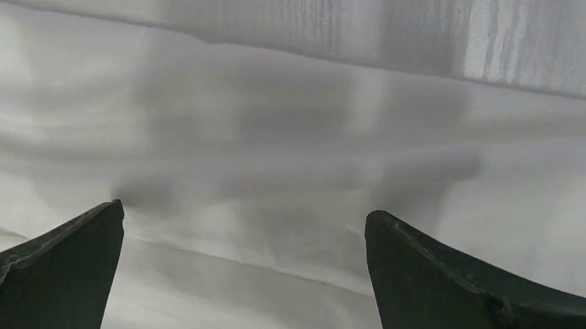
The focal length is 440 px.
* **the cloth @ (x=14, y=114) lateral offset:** Left 9.6 cm.
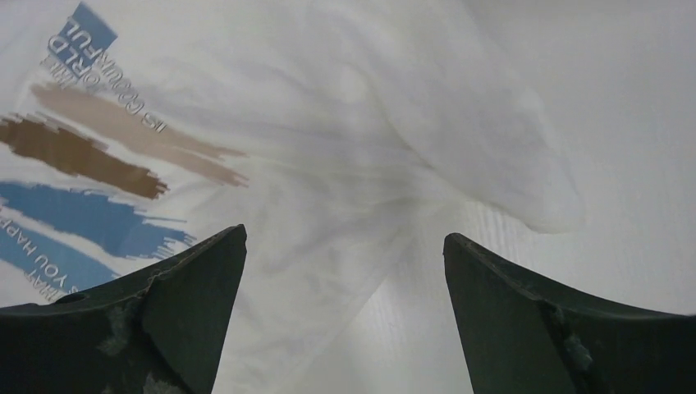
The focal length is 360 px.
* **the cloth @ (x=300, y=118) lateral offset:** Left 3.4 cm.
